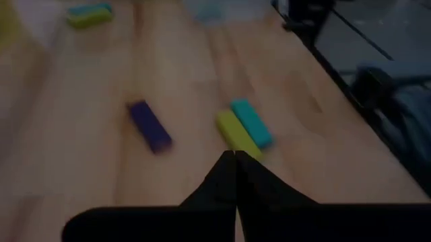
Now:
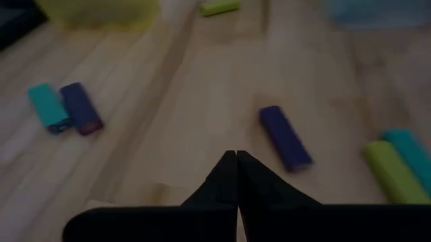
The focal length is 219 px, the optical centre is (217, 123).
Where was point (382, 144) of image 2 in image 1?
[225, 111]
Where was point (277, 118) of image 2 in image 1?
[142, 110]
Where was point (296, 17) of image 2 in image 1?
[166, 19]
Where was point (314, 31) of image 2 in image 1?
[181, 31]
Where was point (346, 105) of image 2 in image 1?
[205, 87]
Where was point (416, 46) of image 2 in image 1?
[259, 33]
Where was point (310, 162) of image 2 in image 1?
[170, 139]
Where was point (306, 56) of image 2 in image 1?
[173, 53]
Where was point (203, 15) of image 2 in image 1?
[74, 29]
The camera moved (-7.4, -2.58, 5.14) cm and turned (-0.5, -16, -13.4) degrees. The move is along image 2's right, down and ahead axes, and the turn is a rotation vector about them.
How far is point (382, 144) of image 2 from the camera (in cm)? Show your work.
Same point in image 1: (225, 111)
Lens distortion: small
Corrected for the turn = (225, 111) rotated by (0.5, 16, 13.4) degrees = (291, 118)
Disparity in x = 291 - 382 = -91 px
Pixels from centre = 291 - 217 = 74 px
Depth = (focal length * move right - pixels from centre * move ahead) / disparity = (219 * (-7.4) - 74 * 5.14) / (-91) = (-1620.6 - 380.36) / (-91) = -2000.96 / (-91) = 22.0 cm
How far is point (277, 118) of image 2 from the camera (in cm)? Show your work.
Same point in image 1: (142, 110)
Lens distortion: small
Corrected for the turn = (142, 110) rotated by (0.5, 16, 13.4) degrees = (210, 100)
Disparity in x = 210 - 277 = -67 px
Pixels from centre = 210 - 217 = -7 px
Depth = (focal length * move right - pixels from centre * move ahead) / disparity = (219 * (-7.4) - (-7) * 5.14) / (-67) = (-1620.6 - (-35.98)) / (-67) = -1584.62 / (-67) = 23.7 cm
